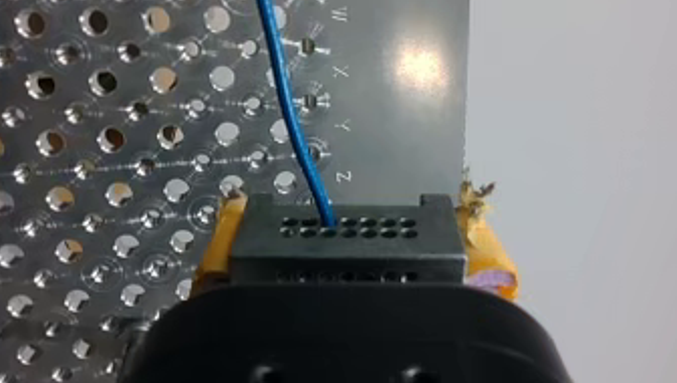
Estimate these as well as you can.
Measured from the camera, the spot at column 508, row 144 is 250 millimeters away.
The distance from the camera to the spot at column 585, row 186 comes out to 263 millimeters.
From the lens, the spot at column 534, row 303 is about 285 millimeters away.
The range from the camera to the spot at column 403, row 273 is 109 millimeters.
